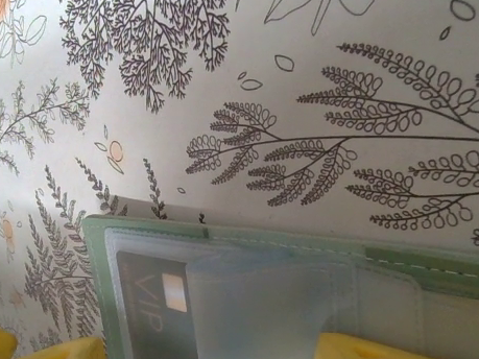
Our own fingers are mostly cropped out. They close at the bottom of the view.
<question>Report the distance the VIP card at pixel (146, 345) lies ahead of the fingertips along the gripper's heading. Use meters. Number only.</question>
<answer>0.035</answer>
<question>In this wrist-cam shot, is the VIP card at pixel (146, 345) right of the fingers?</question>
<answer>no</answer>
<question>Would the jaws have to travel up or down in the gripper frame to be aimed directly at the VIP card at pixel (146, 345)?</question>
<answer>down</answer>
